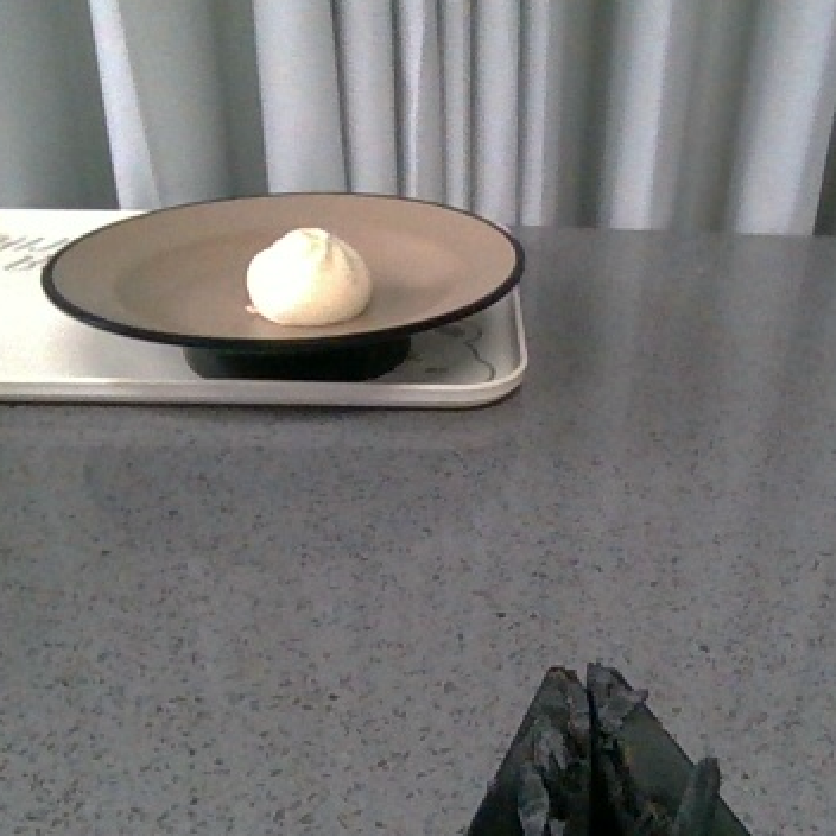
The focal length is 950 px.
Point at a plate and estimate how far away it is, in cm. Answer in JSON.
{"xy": [157, 276], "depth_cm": 48.5}
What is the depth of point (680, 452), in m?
0.404
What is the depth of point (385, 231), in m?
0.541
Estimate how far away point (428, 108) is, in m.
0.651
